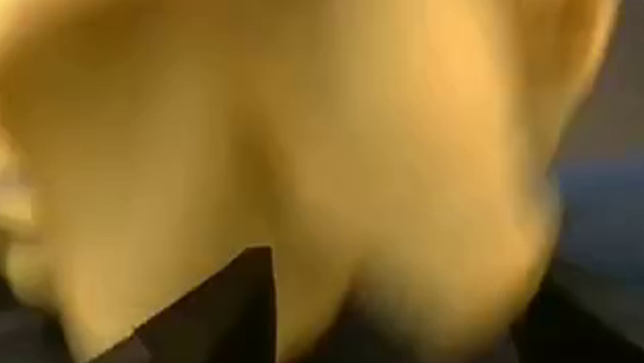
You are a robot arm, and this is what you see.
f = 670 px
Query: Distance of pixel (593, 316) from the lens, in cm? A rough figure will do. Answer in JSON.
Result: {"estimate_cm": 8}
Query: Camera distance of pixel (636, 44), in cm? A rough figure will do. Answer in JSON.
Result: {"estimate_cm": 188}
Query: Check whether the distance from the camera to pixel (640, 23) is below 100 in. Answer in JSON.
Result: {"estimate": true}
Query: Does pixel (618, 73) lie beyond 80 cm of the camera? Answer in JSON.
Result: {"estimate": true}
